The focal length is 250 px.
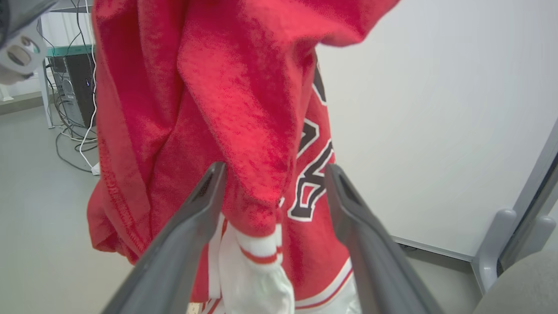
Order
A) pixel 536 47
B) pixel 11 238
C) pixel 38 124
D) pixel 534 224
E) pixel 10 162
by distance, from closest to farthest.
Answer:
1. pixel 536 47
2. pixel 534 224
3. pixel 11 238
4. pixel 10 162
5. pixel 38 124

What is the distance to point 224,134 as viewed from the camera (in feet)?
0.305

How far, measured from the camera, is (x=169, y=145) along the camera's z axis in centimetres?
12.5

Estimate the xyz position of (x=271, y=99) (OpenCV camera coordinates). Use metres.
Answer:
(-0.003, -0.022, 0.094)

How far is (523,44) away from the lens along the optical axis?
42.5 centimetres

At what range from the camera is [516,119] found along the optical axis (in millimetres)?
474

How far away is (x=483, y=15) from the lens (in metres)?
0.431

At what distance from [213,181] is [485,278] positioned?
0.752 metres

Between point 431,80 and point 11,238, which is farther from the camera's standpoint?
point 11,238

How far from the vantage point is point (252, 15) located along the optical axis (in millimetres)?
91

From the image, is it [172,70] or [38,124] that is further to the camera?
[38,124]

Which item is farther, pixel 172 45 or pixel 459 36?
pixel 459 36

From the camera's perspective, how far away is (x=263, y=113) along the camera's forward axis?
96 mm

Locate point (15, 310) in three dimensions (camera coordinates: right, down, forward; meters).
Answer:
(-0.638, 0.372, 0.540)

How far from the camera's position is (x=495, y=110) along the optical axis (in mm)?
482

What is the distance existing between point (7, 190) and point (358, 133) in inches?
54.63

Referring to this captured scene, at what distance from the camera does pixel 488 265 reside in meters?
0.590

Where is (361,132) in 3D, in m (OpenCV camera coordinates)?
(0.203, -0.059, 0.604)

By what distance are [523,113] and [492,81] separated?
90mm

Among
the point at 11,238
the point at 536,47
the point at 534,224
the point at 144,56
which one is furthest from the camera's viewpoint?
the point at 11,238

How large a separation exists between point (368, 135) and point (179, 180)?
54.6cm

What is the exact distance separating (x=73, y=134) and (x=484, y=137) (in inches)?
76.16

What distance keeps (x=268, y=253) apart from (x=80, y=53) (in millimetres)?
1722
